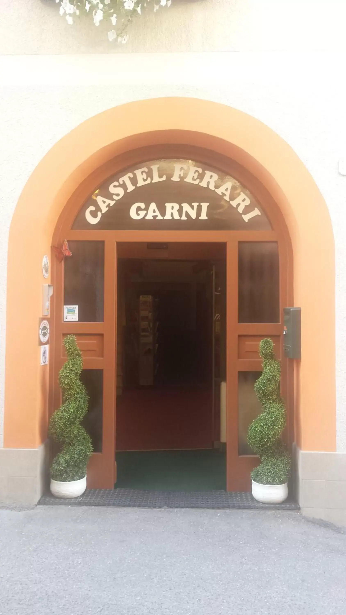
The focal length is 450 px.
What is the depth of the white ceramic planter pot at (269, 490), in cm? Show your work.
Edges: (251, 491), (288, 494)
Actual size ≈ 31.4 cm
Size in the image = √((288 - 251)² + (494 - 491)²) = 37 px
Distance from the camera = focal length · actual size / size in the image = 450 · 31.4 / 37 = 381.9 cm
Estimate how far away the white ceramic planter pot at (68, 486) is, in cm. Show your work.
Edges: (50, 490), (86, 486)
Actual size ≈ 31.4 cm
Size in the image = √((86 - 50)² + (490 - 486)²) = 36 px
Distance from the camera = focal length · actual size / size in the image = 450 · 31.4 / 36 = 392.5 cm
